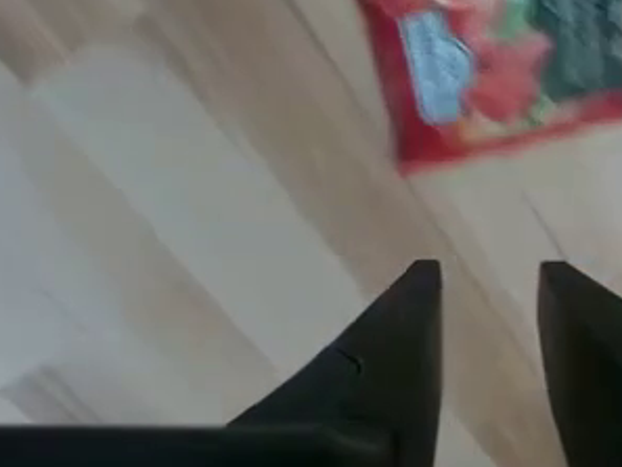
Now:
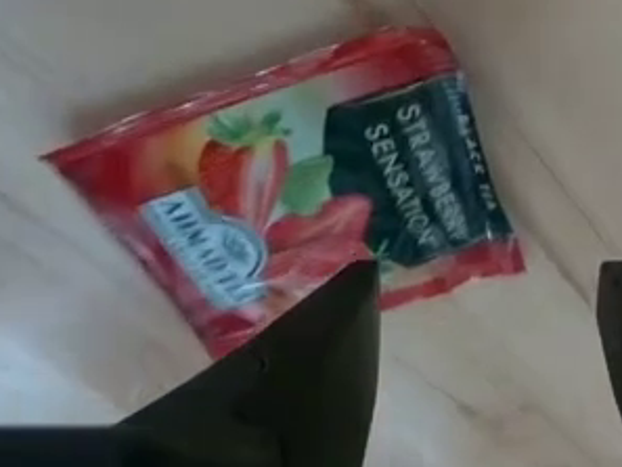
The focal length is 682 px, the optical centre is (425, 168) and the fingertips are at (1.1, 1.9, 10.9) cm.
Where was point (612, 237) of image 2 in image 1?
out of view
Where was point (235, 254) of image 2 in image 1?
[452, 67]
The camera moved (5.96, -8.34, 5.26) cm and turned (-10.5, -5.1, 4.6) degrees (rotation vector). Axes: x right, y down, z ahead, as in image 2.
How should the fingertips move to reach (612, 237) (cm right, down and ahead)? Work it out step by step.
Same point in image 1: out of view, so can't triangulate
Depth by eye ≈ 14.9 cm
Right of the camera = (x − centre x) × depth ÷ focal length = (612 − 425) × 14.9 ÷ 682 = 4.1 cm
Down from the camera = (y − centre y) × depth ÷ focal length = (237 − 168) × 14.9 ÷ 682 = 1.5 cm
From the fingertips = (right, down, depth) − fingertips = (4.1, 1.5, 14.9) − (1.1, 1.9, 10.9) = (3.0, -0.4, 4.0) cm
If I closed now, would that point be between the fingertips? no
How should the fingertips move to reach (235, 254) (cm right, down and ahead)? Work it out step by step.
Same point in image 1: (452, 67)
Lens distortion: small
Corrected for the turn = (452, 67) rotated by (10.5, 5.1, -4.6) degrees = (502, -72)
Parallax in y = -72 − 254 = -326 px
Pixels from centre = -72 − 168 = -240 px
Depth = (focal length × move down − pixels from centre × move ahead) ÷ parallax = (682 × (-8.34) − (-240) × 5.26) ÷ (-326) = (-5687.88 − (-1262.4)) ÷ (-326) = -4425.48 ÷ (-326) = 13.6 cm
Right of the camera = (x − centre x) × depth ÷ focal length = (235 − 425) × 13.6 ÷ 682 = -3.8 cm
Down from the camera = (y − centre y) × depth ÷ focal length = (254 − 168) × 13.6 ÷ 682 = 1.7 cm
From the fingertips = (right, down, depth) − fingertips = (-3.8, 1.7, 13.6) − (1.1, 1.9, 10.9) = (-4.9, -0.2, 2.7) cm
If I closed now, would that point be between the fingertips? no
